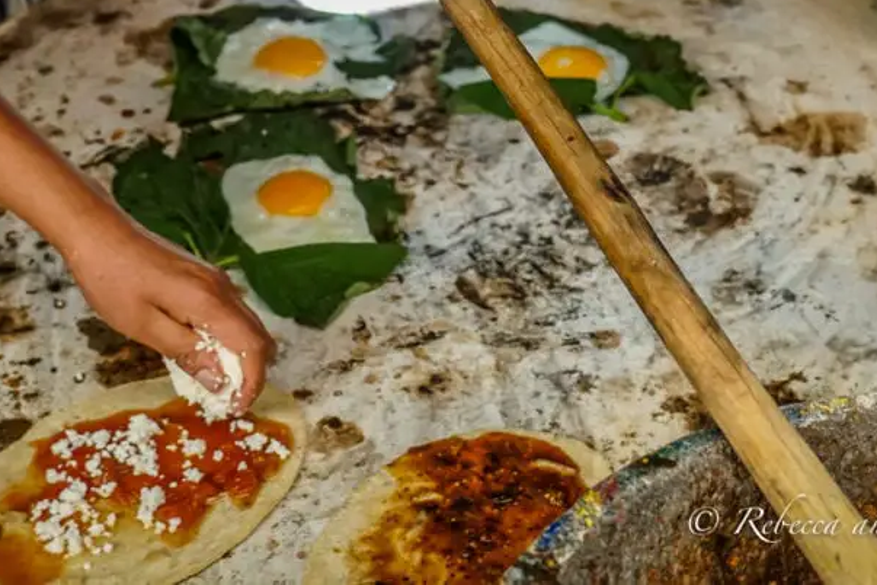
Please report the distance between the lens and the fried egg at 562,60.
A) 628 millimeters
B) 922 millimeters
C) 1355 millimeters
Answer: C) 1355 millimeters
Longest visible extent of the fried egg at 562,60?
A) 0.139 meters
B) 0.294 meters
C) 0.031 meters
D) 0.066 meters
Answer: A) 0.139 meters
